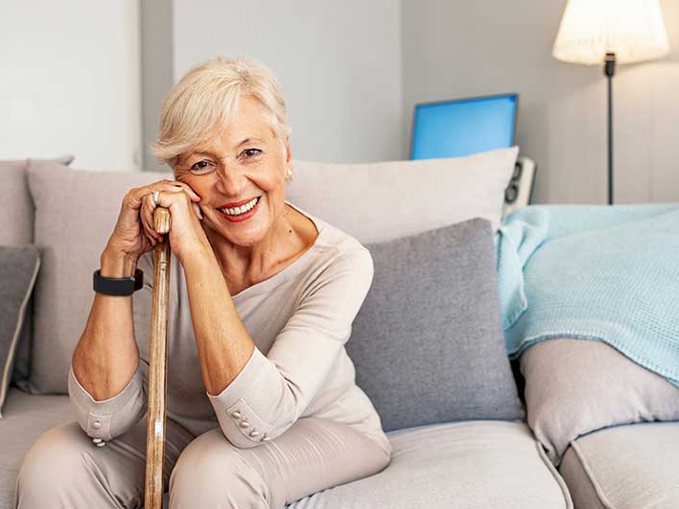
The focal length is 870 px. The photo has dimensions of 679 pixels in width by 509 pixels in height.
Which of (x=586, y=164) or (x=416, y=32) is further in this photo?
(x=416, y=32)

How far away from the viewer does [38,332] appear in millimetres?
2001

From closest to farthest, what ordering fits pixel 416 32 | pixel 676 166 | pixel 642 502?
pixel 642 502 < pixel 676 166 < pixel 416 32

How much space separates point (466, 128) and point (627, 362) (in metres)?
1.97

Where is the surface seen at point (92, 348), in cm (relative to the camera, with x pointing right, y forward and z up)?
(-40, 143, -15)

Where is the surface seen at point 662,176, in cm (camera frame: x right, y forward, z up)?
(111, 299, 27)

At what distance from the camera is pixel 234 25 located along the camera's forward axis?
3.78 meters

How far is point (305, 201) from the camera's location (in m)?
1.97

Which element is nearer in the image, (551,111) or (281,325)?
(281,325)

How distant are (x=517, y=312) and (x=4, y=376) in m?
1.11

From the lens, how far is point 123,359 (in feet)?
4.69

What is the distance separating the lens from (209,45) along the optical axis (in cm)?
372

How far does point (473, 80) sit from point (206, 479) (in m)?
2.80

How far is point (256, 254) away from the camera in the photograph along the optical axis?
1.59 metres

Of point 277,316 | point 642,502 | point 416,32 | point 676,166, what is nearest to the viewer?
point 642,502

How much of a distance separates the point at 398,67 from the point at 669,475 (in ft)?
10.1

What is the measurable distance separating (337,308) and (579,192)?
2107 mm

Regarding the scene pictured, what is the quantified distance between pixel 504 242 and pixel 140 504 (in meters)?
0.98

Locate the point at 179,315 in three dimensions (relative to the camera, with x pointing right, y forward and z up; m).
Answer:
(-0.28, 1.55, -0.11)

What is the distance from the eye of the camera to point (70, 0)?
3.71 meters

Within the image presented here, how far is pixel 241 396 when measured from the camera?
130 centimetres

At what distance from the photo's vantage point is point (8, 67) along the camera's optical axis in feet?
11.6

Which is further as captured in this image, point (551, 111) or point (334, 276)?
point (551, 111)
